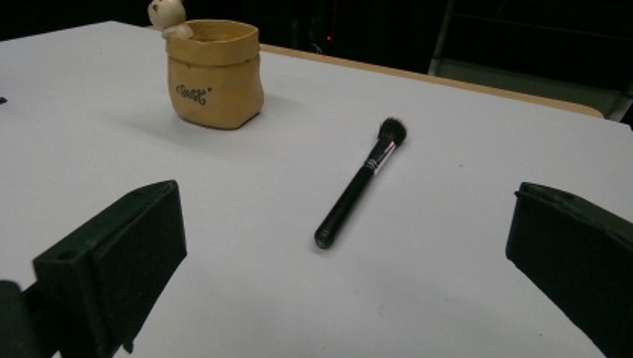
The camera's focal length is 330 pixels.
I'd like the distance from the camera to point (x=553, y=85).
138.3 cm
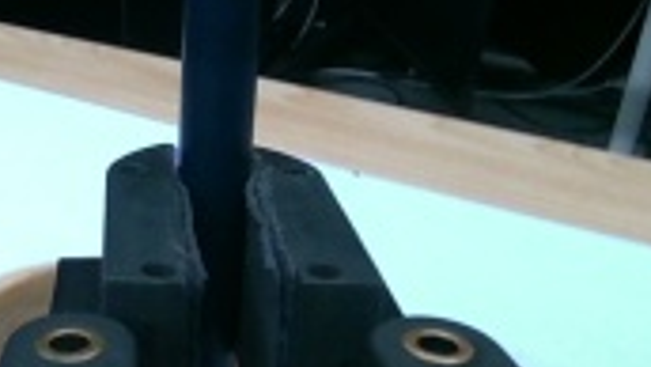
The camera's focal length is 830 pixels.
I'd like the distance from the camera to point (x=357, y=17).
197.4 cm
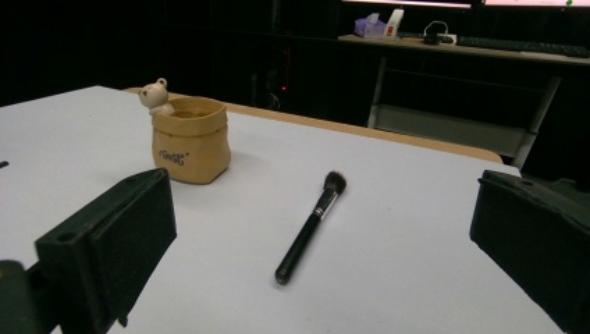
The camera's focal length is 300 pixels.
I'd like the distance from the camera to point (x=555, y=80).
126.1 cm
